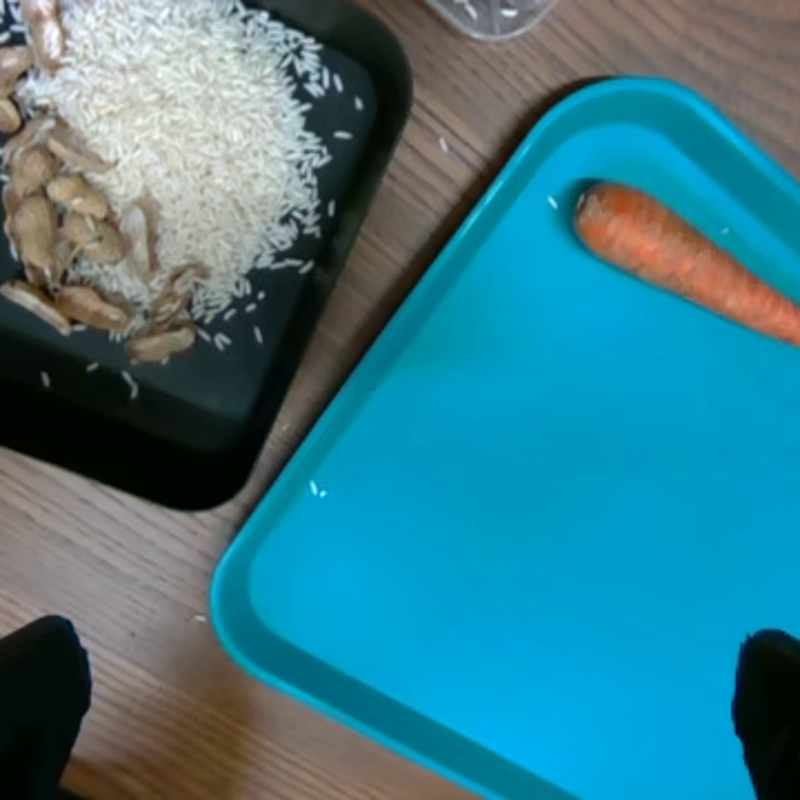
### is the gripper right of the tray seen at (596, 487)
No

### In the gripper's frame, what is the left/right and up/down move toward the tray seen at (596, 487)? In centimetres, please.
8.3 centimetres right, then 10.7 centimetres down

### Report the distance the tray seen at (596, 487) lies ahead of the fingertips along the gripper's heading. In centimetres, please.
20.7 centimetres

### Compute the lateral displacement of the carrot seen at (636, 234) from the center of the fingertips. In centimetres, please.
8.3 centimetres right

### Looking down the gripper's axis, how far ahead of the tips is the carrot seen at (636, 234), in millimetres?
199 millimetres

